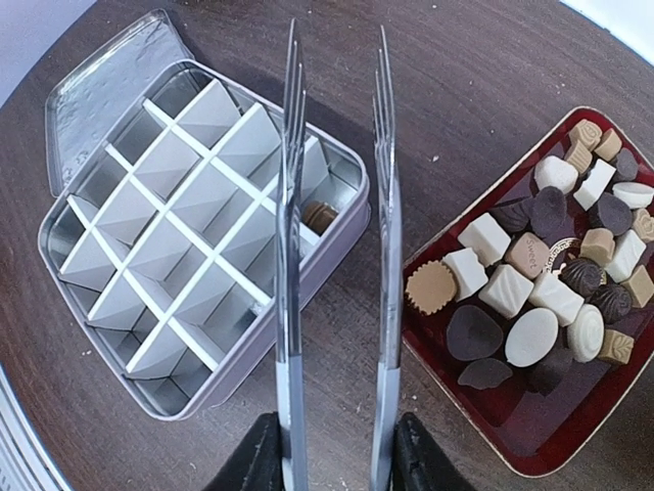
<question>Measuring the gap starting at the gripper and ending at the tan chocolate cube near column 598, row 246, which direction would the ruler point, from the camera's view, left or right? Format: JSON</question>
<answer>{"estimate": "right"}</answer>
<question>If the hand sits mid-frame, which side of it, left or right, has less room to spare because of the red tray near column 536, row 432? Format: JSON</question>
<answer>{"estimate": "right"}</answer>
